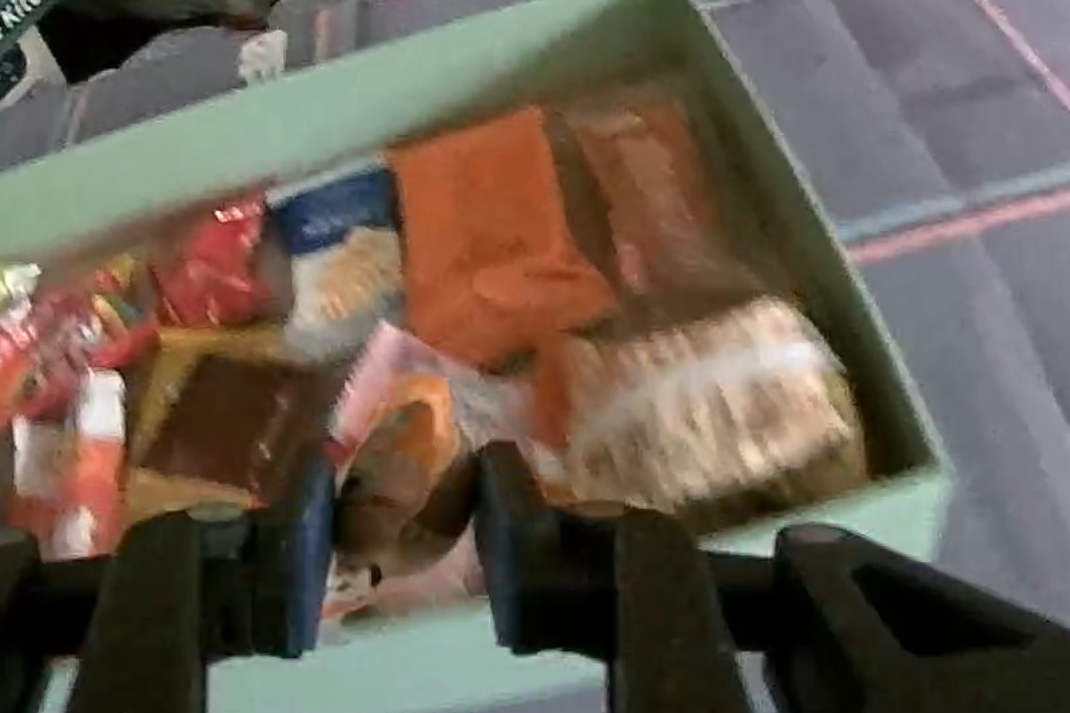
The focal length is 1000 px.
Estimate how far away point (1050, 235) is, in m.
0.285
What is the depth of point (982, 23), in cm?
37.4
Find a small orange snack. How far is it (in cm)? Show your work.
Position in the image: (496, 269)
Endpoints: (406, 272), (567, 209)
Span in the image = √((567 − 406)² + (272 − 209)²) = 173 px
Actual span ≈ 5.9 cm
Distance = focal length × actual span / span in the image = 1000 × 5.9 / 173 = 34.1 cm
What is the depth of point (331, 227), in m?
0.380
